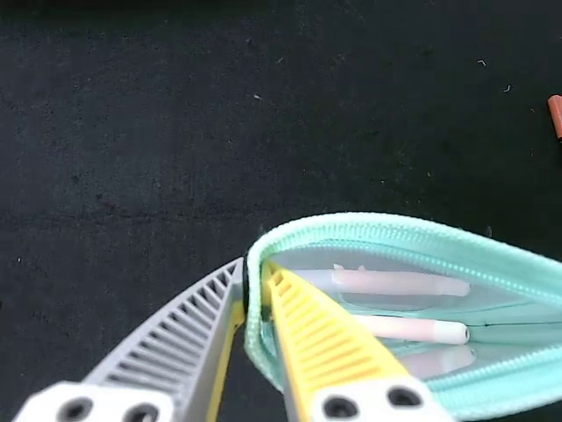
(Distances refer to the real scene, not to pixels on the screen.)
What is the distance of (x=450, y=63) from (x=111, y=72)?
0.264 meters

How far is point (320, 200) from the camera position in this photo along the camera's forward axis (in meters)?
0.294

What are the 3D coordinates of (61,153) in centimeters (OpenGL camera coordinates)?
(-16.1, 4.0, -30.7)

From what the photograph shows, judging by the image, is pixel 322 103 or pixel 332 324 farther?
pixel 322 103

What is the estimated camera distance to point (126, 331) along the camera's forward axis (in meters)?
0.285

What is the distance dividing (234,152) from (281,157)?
3.5 centimetres

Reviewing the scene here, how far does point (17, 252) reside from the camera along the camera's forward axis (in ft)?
0.971

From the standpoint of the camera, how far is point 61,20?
0.326m

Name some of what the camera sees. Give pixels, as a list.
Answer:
- pouch (396,231)

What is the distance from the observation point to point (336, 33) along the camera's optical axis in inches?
12.42

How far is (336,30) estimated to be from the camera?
0.316m

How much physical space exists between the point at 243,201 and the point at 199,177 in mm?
38

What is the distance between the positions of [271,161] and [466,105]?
0.153 m

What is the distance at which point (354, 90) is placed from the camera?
1.009ft

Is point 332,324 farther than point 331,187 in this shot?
No

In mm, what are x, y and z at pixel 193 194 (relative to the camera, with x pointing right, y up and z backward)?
(-58, 8, -297)

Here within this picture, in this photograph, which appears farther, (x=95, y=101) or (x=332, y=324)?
(x=95, y=101)

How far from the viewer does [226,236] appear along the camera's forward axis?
29.1 centimetres
